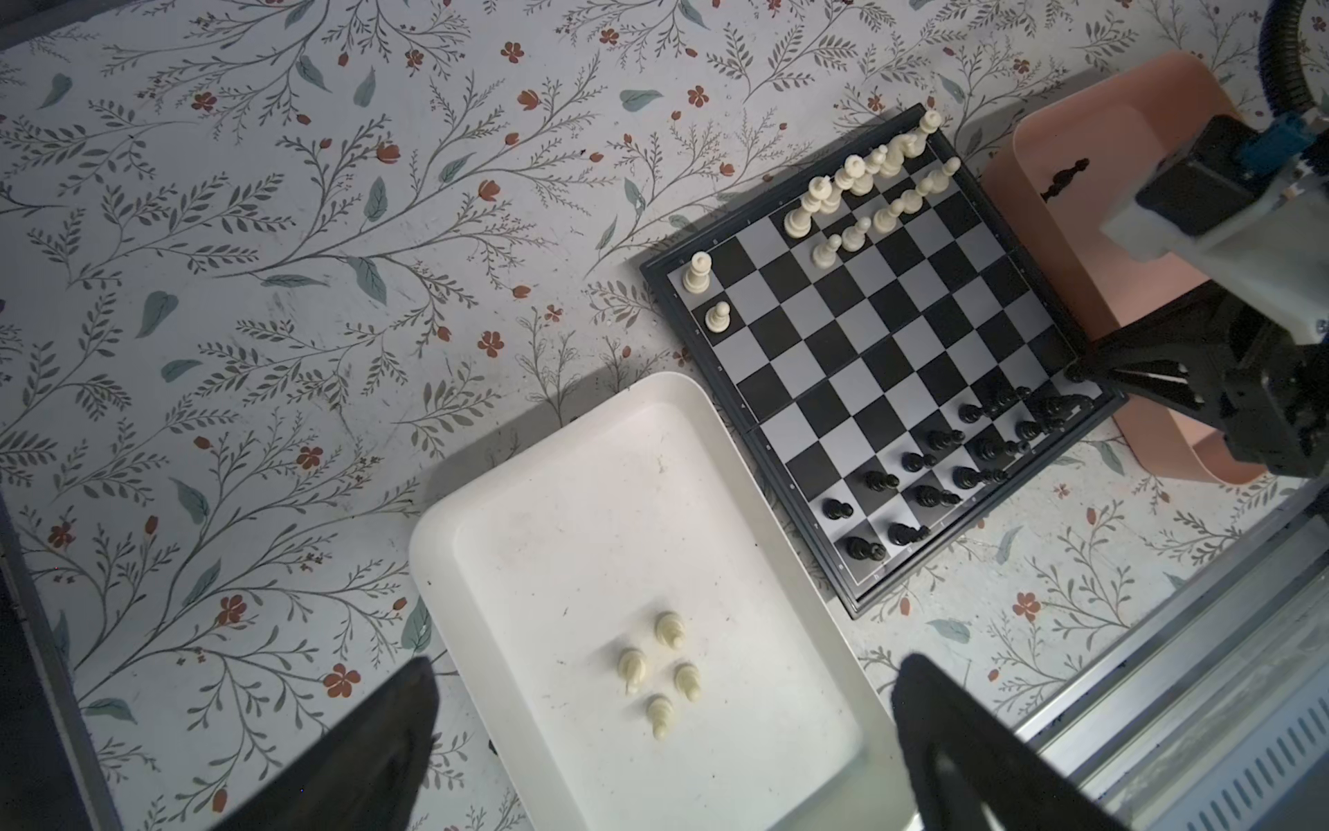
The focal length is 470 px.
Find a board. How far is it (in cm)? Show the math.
Location: (855, 350)
Opposite edges: (780, 184), (990, 510)
Size in the image = √((990 - 780)² + (510 - 184)²) = 388 px
Real size ≈ 24.7 cm
Distance from the camera = focal length · real size / size in the image = 470 · 24.7 / 388 = 29.9 cm
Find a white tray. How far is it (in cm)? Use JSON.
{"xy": [625, 523], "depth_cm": 29.8}
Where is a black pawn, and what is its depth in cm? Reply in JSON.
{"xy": [837, 509], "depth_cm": 28.4}
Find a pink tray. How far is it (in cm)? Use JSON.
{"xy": [1118, 125], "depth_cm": 38.6}
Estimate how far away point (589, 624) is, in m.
0.286
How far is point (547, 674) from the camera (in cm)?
28.0
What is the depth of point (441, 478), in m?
0.296
